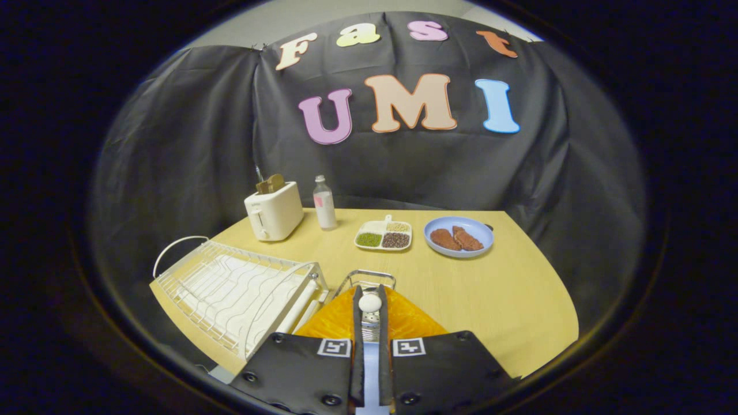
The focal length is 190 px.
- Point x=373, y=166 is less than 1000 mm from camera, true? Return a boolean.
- true
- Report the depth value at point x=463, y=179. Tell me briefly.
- The camera is 705 mm from point x=463, y=179.
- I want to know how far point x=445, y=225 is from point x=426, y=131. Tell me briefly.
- Looks like 432 mm.
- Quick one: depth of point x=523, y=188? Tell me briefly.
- 632 mm, roughly.
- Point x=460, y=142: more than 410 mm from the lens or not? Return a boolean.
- true
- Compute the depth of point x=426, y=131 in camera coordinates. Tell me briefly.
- Depth: 660 mm.
